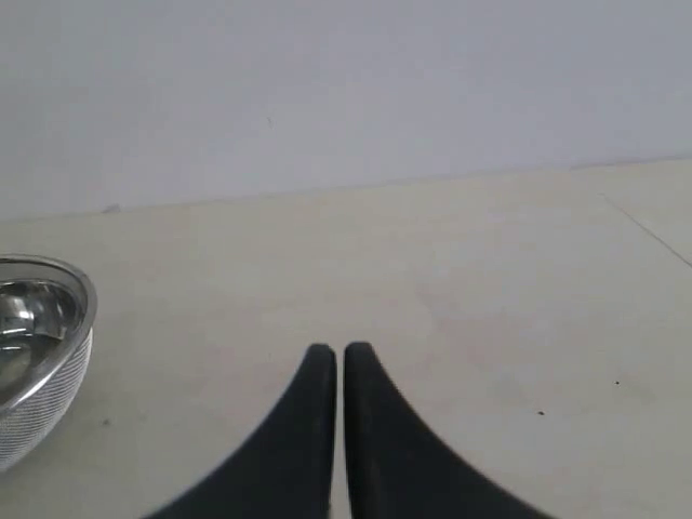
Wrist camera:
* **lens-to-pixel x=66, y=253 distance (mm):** 590
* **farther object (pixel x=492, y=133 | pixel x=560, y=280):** pixel x=492, y=133
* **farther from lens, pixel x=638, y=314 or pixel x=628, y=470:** pixel x=638, y=314
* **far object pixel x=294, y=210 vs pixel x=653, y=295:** pixel x=294, y=210
